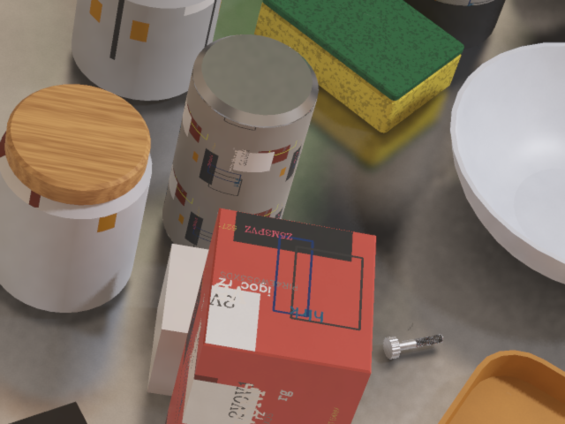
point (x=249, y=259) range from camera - 27.8 in
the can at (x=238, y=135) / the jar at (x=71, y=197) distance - 3.6 in
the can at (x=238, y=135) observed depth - 33.6 in
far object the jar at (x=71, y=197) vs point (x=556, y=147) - Point (x=556, y=147)
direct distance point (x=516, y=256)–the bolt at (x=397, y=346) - 3.6 in
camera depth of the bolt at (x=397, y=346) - 35.9 in
